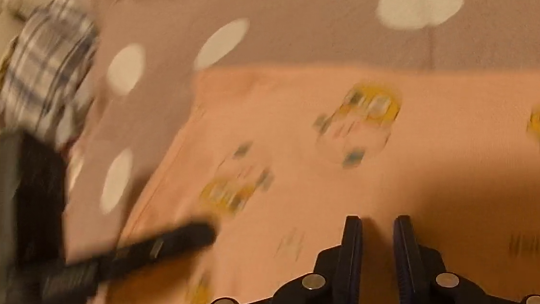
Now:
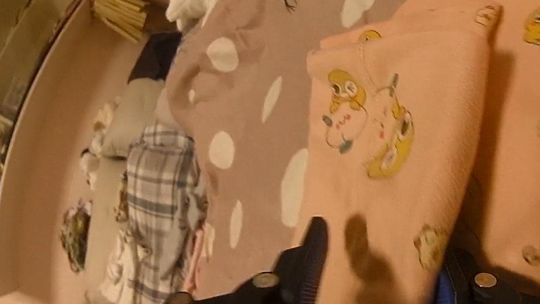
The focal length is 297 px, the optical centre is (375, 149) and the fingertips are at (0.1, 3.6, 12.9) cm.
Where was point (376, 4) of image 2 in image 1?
[446, 26]
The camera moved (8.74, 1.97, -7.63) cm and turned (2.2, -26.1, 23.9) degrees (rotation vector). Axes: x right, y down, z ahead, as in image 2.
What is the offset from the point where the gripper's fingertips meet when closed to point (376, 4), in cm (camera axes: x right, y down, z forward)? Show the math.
In image 1: (446, 26)
Lens distortion: large, but it mostly cancels out here
Corrected for the turn = (446, 26) rotated by (-2.2, 26.1, -23.9) degrees = (539, -36)
Disparity in x = 539 - 376 = 163 px
Pixels from centre = 539 - 375 = 164 px
Depth = (focal length * move right - pixels from centre * move ahead) / disparity = (297 * 8.74 - 164 * (-7.63)) / 163 = (2595.78 - (-1251.32)) / 163 = 3847.1 / 163 = 23.6 cm
Right of the camera: about 0.1 cm
Down from the camera: about -12.7 cm
From the fingertips = (right, down, depth) - fingertips = (0.1, -12.7, 23.6) - (0.1, 3.6, 12.9) = (0.0, -16.3, 10.7) cm
Is that point where the fingertips would close? no
